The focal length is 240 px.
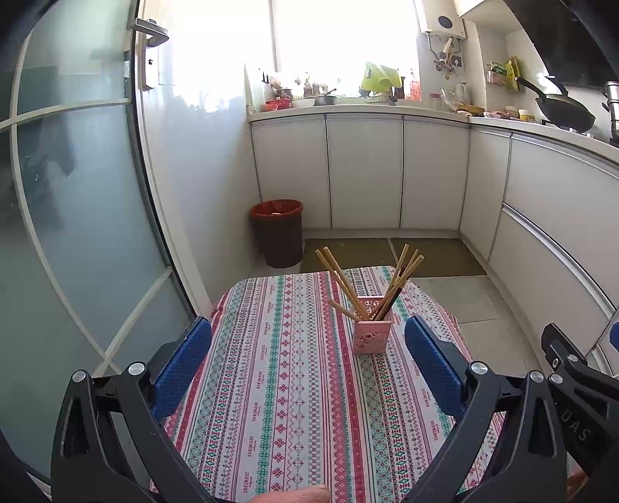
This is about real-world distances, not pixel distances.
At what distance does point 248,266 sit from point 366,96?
4.697 feet

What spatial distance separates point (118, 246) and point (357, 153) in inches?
44.36

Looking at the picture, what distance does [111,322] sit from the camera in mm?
282

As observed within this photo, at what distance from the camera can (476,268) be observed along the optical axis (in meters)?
1.058

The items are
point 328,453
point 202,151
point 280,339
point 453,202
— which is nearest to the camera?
point 328,453

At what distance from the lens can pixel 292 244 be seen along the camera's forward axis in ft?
3.891

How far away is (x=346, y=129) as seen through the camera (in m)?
1.085

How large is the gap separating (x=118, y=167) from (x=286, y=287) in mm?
519

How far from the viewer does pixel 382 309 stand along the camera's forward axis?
43.5 cm

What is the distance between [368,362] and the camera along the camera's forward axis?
438 millimetres

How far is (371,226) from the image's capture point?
4.450 feet

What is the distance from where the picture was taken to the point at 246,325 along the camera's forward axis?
55.4cm

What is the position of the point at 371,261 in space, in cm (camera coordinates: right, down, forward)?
(32.2, 4.3, 121.4)

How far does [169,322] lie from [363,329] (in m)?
0.412

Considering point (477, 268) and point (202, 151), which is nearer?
point (202, 151)

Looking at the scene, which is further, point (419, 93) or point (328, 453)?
point (419, 93)

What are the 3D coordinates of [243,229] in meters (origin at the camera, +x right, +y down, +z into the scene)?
(-0.318, -0.115, 1.104)
